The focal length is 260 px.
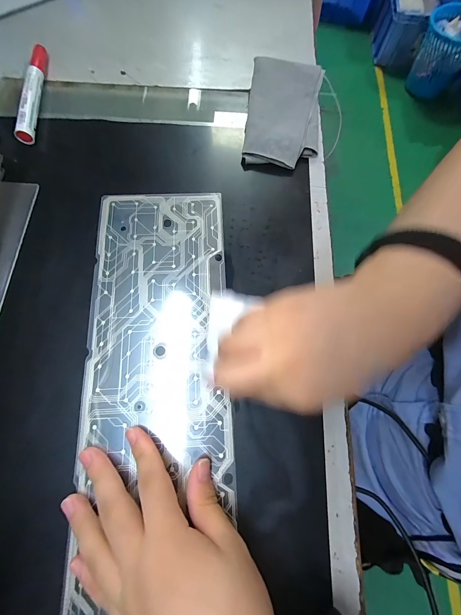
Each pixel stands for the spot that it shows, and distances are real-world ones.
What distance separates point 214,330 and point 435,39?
2151 mm

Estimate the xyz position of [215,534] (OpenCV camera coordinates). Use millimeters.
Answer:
(-9, 140, 161)

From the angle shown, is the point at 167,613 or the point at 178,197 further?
the point at 178,197

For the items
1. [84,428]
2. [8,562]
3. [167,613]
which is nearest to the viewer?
[167,613]

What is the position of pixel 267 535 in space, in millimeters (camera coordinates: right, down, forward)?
(26, 163, 186)

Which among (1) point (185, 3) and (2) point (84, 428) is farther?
(1) point (185, 3)

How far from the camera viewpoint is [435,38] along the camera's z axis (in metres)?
1.38

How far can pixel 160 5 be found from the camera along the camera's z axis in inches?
13.93

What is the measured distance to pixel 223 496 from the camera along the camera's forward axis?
0.644 ft

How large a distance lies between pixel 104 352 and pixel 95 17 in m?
0.44

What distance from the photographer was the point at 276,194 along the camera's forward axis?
279 mm

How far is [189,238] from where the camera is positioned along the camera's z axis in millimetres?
257

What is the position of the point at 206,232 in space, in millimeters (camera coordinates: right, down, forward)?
(-24, -75, 259)

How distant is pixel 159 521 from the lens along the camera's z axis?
159 millimetres

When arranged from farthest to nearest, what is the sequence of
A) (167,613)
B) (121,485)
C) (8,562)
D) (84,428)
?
(8,562) → (84,428) → (121,485) → (167,613)

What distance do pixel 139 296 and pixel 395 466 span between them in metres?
0.35

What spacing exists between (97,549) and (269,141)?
37.5cm

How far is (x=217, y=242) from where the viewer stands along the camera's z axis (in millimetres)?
256

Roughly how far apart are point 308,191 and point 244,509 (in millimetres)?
296

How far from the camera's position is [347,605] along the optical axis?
18.0cm

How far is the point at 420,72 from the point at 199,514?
2.32 metres

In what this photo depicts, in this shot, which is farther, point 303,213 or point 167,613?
point 303,213

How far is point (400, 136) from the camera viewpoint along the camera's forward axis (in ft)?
4.57
